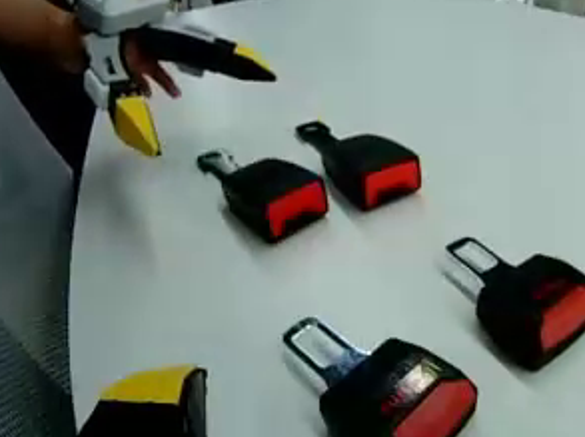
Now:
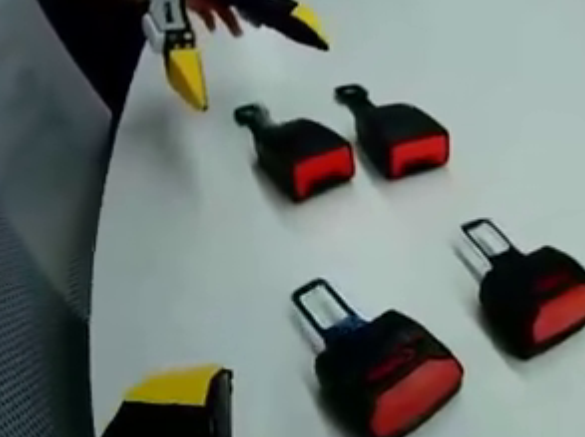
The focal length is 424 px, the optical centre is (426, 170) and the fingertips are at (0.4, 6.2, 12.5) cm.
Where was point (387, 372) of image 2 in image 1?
[399, 402]
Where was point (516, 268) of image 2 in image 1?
[509, 281]
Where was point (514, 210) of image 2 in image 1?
[494, 226]
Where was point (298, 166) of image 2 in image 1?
[270, 207]
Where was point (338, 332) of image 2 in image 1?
[338, 369]
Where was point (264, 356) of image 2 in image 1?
[263, 403]
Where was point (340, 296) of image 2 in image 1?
[334, 332]
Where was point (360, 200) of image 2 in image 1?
[337, 234]
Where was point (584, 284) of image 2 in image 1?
[582, 286]
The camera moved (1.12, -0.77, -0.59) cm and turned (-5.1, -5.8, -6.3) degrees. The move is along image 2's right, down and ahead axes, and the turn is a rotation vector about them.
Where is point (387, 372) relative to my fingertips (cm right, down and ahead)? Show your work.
Match in image 1: (399, 402)
Lens distortion: significant, but it mostly cancels in the depth
With the camera's turn undone = (399, 402) rotated by (5.1, 5.8, 6.3) degrees = (420, 353)
Parallax in x = 420 - 387 = 33 px
Pixels from centre = 420 - 426 = -6 px
Depth = (focal length × move right - pixels from centre × move ahead) / parallax = (424 × 1.12 - (-6) × (-0.59)) / 33 = (474.88 - 3.54) / 33 = 471.34 / 33 = 14.3 cm
Right of the camera ≈ -1.4 cm
Down from the camera ≈ 7.4 cm
From the fingertips = (right, down, depth) - fingertips = (-1.4, 7.4, 14.3) - (0.4, 6.2, 12.5) = (-1.8, 1.2, 1.8) cm
Would the fingertips close on that exact spot? no
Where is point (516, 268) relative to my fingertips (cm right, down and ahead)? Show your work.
Match in image 1: (509, 281)
Lens distortion: small
With the camera's turn undone = (509, 281) rotated by (5.1, 5.8, 6.3) degrees = (542, 254)
Parallax in x = 542 - 516 = 26 px
Pixels from centre = 542 - 426 = 116 px
Depth = (focal length × move right - pixels from centre × move ahead) / parallax = (424 × 1.12 - 116 × (-0.59)) / 26 = (474.88 - (-68.44)) / 26 = 543.32 / 26 = 20.9 cm
Right of the camera ≈ 4.6 cm
Down from the camera ≈ 5.0 cm
From the fingertips = (right, down, depth) - fingertips = (4.6, 5.0, 20.9) - (0.4, 6.2, 12.5) = (4.2, -1.2, 8.4) cm
Would the fingertips close on that exact spot? no
